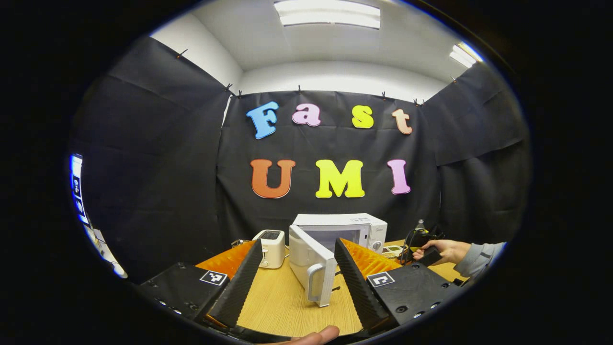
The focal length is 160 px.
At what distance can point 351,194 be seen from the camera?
966 millimetres

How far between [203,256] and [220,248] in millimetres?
155

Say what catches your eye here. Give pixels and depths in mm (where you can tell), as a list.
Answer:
- grey sleeve (479, 256)
- table (283, 306)
- microwave oven (350, 227): 548 mm
- white toaster (270, 247): 514 mm

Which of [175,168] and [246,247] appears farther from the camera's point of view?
[175,168]

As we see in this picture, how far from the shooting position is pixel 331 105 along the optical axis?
3.661ft

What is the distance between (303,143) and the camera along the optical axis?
106.2 cm

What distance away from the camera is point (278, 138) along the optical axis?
105.8 cm

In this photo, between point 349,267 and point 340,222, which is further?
point 340,222

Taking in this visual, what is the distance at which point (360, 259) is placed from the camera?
3.94 inches

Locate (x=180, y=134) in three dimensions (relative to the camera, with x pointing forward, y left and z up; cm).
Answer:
(66.0, 74.5, 27.3)

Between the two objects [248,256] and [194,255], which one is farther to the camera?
[194,255]

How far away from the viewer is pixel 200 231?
0.724 metres

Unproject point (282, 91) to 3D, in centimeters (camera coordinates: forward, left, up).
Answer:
(113.6, 19.1, 81.9)

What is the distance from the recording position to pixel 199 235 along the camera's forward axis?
709 mm

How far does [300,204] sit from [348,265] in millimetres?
874

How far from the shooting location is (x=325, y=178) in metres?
1.004

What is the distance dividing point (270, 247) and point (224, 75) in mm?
2159

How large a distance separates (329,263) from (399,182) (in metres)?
0.932
